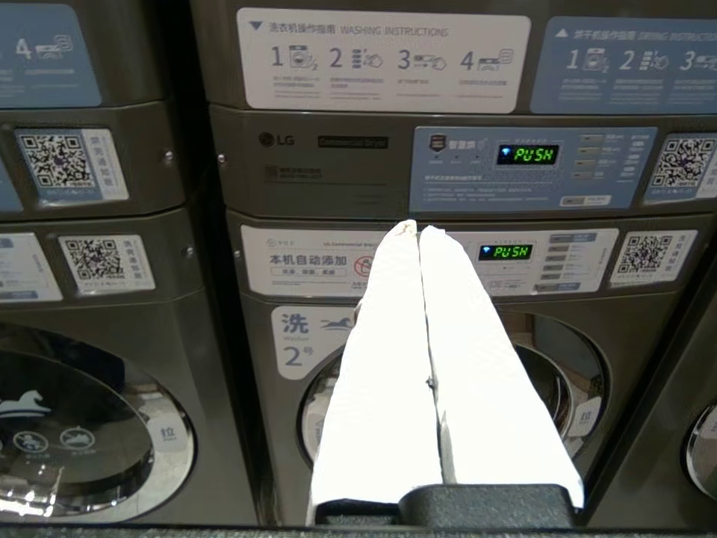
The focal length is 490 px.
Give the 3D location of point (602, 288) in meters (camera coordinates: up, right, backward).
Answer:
(-0.028, 0.348, -0.684)

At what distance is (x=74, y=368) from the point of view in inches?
29.46

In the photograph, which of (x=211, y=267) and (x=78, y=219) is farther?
(x=211, y=267)

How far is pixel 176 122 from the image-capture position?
1.876 feet

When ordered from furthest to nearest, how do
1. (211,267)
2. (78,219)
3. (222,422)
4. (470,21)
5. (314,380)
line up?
(222,422)
(314,380)
(211,267)
(78,219)
(470,21)

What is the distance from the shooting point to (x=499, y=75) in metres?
0.50

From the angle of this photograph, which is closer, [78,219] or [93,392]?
[78,219]

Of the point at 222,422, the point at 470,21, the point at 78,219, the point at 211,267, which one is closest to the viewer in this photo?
the point at 470,21

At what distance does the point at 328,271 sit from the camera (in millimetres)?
645

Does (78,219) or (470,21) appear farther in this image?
(78,219)

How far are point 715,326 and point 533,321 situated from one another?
29.7 centimetres

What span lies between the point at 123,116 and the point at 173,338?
1.073ft

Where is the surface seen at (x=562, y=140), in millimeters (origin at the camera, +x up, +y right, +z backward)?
(145, 229, -543)

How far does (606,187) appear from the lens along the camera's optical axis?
0.58 metres

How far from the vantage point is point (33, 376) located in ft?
2.51

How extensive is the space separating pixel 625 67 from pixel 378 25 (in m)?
0.26

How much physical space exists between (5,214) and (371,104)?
44.3cm

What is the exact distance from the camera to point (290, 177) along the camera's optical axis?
0.57 metres

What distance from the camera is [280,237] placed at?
616mm

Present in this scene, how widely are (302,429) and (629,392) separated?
1.913 ft

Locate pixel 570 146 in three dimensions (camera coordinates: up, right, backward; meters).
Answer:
(0.139, 0.242, -0.548)

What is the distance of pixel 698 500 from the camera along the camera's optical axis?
98.4cm

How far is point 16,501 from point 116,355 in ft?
1.50
